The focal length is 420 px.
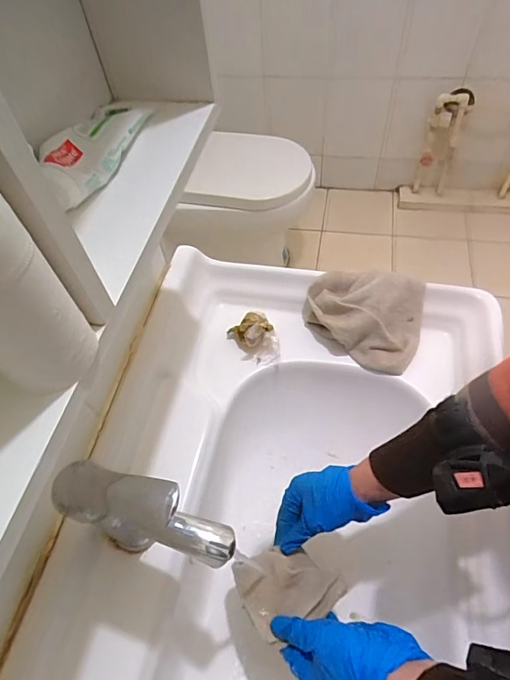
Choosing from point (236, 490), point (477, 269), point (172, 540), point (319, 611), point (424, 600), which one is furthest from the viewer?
point (477, 269)

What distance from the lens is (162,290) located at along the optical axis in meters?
0.607

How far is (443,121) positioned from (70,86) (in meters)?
1.684

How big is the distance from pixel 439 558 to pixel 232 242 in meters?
1.249

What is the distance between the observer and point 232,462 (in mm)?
621

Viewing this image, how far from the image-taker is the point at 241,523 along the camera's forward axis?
597 mm

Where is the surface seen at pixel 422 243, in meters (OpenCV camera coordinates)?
(0.761, -0.440, 1.913)

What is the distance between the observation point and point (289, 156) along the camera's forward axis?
4.792 ft

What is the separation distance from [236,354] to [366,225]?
148.5cm

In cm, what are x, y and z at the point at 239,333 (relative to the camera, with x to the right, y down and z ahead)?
(-2.3, -1.0, 62.4)

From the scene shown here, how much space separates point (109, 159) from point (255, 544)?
20.00 inches

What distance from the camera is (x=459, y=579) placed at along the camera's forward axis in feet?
1.668

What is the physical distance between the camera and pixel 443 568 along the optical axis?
1.702 ft

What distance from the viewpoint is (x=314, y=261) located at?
195.5 centimetres

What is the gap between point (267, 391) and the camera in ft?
2.042

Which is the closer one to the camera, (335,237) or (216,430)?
(216,430)

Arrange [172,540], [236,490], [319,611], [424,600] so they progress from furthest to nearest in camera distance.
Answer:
[236,490]
[424,600]
[319,611]
[172,540]

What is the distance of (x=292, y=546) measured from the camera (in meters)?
0.468

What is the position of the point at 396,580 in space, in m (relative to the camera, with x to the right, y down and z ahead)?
(0.177, 0.301, 0.526)

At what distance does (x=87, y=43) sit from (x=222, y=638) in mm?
659

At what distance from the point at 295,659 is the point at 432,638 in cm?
15.5

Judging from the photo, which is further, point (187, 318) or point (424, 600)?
point (187, 318)
